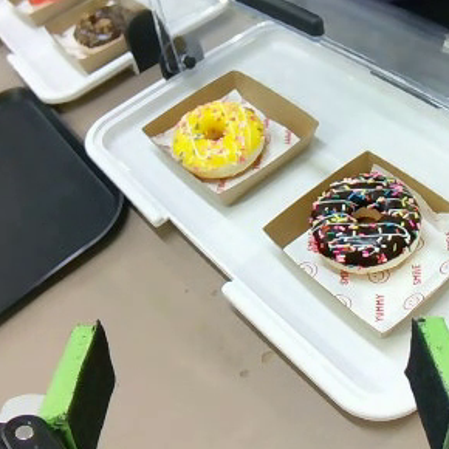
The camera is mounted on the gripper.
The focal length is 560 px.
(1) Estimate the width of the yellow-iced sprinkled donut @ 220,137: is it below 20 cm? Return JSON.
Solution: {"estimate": true}
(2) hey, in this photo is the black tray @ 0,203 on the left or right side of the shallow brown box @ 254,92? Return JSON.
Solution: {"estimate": "left"}
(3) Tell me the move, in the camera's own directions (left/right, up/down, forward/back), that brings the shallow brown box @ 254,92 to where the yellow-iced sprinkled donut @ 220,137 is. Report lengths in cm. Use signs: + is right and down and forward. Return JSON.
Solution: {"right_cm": -3.3, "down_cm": 5.1, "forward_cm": -3.7}
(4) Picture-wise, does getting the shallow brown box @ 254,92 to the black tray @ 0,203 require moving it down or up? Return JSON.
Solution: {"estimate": "down"}
